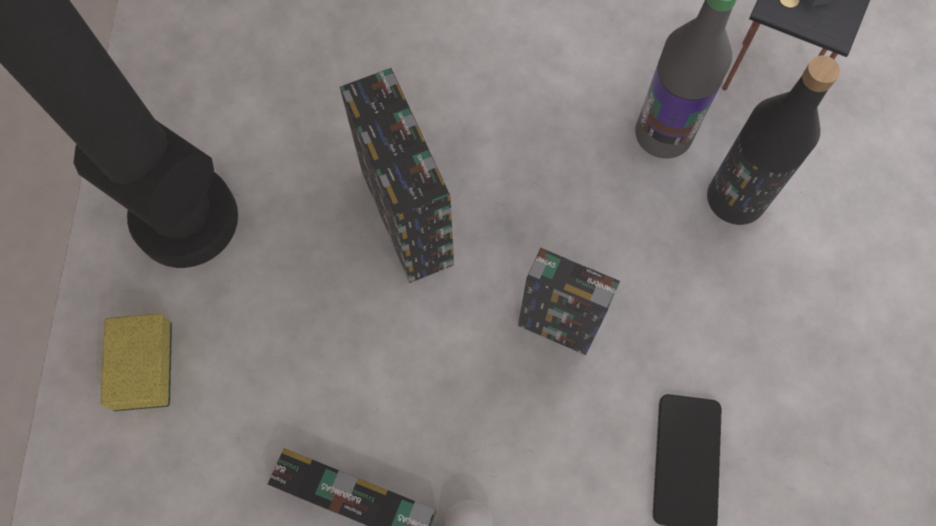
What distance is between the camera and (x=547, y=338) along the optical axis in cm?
108.5

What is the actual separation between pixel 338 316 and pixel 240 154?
25.8cm

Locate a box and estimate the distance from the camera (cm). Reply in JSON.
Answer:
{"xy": [565, 301], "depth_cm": 93.4}

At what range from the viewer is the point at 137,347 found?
1043 mm

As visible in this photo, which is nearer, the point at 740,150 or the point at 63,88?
the point at 63,88

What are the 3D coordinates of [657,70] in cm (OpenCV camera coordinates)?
(21.7, -22.1, 104.1)

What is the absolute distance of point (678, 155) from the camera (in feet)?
3.816

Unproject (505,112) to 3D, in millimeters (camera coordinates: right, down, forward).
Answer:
(49, -198, 1190)

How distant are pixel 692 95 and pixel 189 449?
0.702 metres

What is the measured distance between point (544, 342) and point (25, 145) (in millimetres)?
1696

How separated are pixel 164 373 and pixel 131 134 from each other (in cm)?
30.8

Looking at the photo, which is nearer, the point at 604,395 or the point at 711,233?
the point at 604,395

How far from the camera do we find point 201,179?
100.2cm

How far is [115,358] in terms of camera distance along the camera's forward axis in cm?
103.9

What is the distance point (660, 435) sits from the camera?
103.8 cm

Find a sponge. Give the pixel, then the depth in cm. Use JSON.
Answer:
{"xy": [136, 362], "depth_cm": 103.7}

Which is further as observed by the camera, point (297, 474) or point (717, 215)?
point (717, 215)

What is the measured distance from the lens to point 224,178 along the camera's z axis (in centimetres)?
115.9

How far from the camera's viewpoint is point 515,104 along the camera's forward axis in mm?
1194
